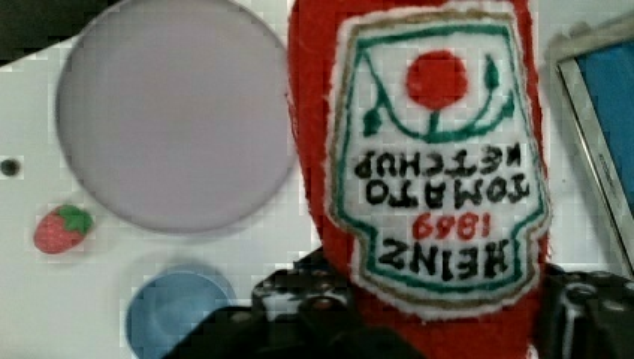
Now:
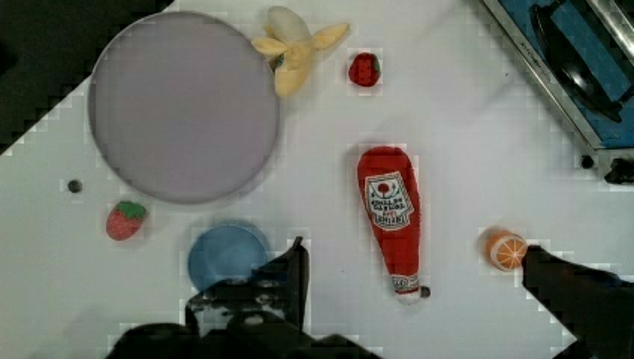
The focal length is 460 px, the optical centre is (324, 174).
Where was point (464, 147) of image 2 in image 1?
hidden
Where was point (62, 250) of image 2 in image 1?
[2, 105]
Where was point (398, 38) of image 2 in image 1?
out of view
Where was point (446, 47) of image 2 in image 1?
out of view
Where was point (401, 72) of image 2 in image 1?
out of view
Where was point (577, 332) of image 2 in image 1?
on the gripper
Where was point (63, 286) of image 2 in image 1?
out of view
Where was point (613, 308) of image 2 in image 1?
on the gripper
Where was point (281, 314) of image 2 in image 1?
on the gripper
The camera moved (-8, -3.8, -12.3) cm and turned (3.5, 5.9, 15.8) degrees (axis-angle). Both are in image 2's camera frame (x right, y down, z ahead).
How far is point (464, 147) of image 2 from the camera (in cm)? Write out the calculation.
Match in image 1: hidden, so can't triangulate
Estimated depth ≈ 63.4 cm
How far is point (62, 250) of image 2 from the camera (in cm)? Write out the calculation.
Match in image 1: (2, 105)
Lens distortion: small
Without the rotation = (2, 105) rotated by (-3.5, -5.9, -15.8) degrees = (-77, 233)
Disparity in x = -77 - 62 = -139 px
Pixels from centre = -77 - 324 = -401 px
Depth = (focal length × move right - pixels from centre × move ahead) / disparity = (460 × (-8) - (-401) × (-12.3)) / (-139) = (-3680 - 4932.3) / (-139) = -8612.3 / (-139) = 62.0 cm
